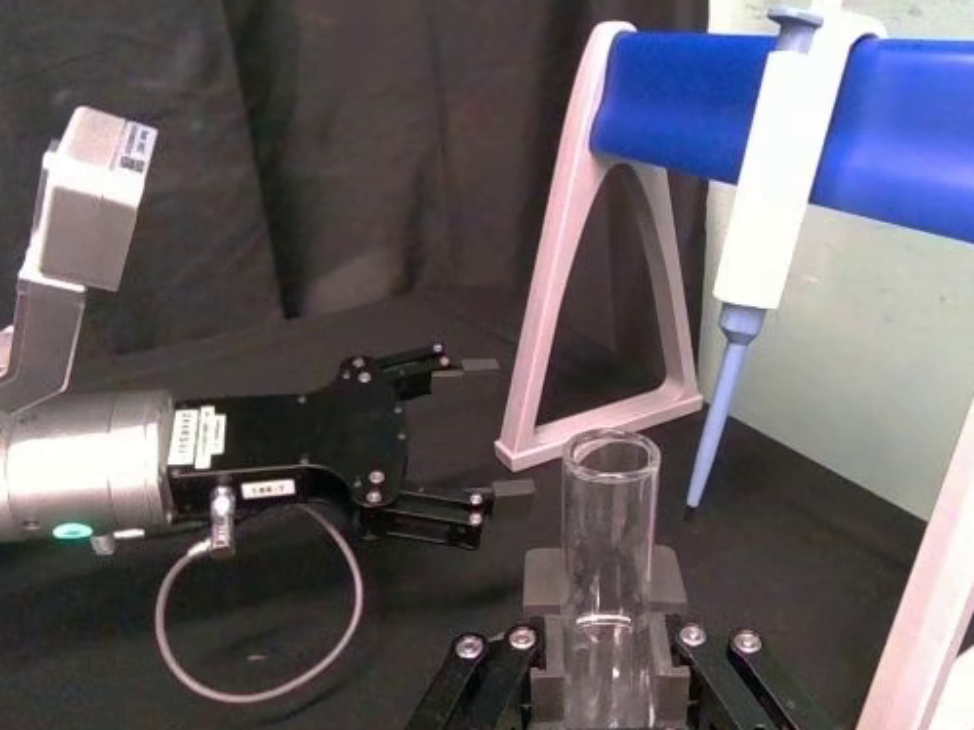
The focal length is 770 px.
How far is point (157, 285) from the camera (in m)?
0.683
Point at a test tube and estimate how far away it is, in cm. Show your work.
Position in the image: (609, 463)
Endpoints: (568, 579), (649, 579)
Size in the image = 649 - 568 = 81 px
True size: about 1.5 cm
Distance from the camera = focal length * true size / size in the image = 770 * 1.5 / 81 = 14.3 cm
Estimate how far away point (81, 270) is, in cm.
23.1
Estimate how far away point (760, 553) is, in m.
0.440
